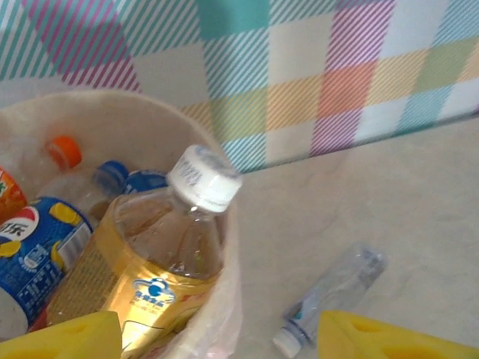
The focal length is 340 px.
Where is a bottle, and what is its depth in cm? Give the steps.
Location: (345, 282)
Endpoints: (280, 349), (376, 251)
Size in pixels = √((376 − 280)² + (349 − 251)²) = 137 px
Physical size ≈ 17.9 cm
Distance from the camera = focal length × physical size ÷ size in pixels = 340 × 17.9 ÷ 137 = 44.4 cm
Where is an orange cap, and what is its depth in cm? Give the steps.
Location: (63, 148)
Endpoints: (55, 137), (74, 166)
Size in pixels = √((74 − 55)² + (166 − 137)²) = 35 px
Physical size ≈ 3.1 cm
Distance from the camera = focal length × physical size ÷ size in pixels = 340 × 3.1 ÷ 35 = 30.1 cm
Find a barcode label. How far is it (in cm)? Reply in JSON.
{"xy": [70, 249], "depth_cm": 22.4}
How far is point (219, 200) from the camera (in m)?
0.152
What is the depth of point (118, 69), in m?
0.409
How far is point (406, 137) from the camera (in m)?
0.626
